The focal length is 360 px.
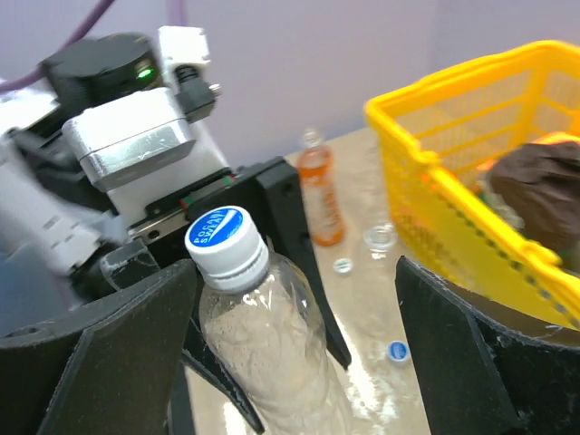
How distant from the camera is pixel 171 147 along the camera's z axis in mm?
133

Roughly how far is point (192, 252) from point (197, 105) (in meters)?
0.059

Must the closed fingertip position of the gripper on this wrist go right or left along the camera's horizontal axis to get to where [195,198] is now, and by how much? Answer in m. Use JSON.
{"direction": "left", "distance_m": 0.050}

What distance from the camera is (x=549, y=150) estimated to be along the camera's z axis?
34.0 cm

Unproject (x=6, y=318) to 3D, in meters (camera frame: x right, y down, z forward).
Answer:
(-0.515, 0.169, 0.625)

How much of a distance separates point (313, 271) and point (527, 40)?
25.41 inches

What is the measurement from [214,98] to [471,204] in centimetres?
28.2

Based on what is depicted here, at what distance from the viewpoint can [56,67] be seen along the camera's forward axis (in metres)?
0.191

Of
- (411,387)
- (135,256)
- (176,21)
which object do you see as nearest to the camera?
(135,256)

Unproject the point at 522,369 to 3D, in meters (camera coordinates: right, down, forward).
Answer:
(0.041, 0.026, 0.063)

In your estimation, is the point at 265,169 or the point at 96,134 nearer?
the point at 96,134

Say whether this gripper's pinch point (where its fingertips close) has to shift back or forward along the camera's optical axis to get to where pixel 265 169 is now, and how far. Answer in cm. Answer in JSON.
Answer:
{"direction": "forward", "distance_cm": 3.9}

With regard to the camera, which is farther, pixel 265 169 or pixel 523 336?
pixel 265 169

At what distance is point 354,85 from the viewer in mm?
814

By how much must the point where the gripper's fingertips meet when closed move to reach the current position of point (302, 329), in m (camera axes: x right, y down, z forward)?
(0.004, 0.032, 0.019)

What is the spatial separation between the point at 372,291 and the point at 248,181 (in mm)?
419

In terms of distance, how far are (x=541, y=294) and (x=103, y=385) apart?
0.347 m

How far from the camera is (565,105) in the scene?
522 millimetres

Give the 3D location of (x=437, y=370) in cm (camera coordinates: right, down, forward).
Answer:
(4.1, 4.3, 10.3)

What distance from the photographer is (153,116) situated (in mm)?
131

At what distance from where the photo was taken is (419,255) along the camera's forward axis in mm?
559

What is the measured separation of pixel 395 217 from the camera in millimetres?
587

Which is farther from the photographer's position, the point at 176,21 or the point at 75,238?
the point at 176,21

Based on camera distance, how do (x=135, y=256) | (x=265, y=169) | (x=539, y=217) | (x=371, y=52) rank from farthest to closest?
1. (x=371, y=52)
2. (x=539, y=217)
3. (x=265, y=169)
4. (x=135, y=256)

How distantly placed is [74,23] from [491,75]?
65.1 cm

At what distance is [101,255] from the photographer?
1.638ft

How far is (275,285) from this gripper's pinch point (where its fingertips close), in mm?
16
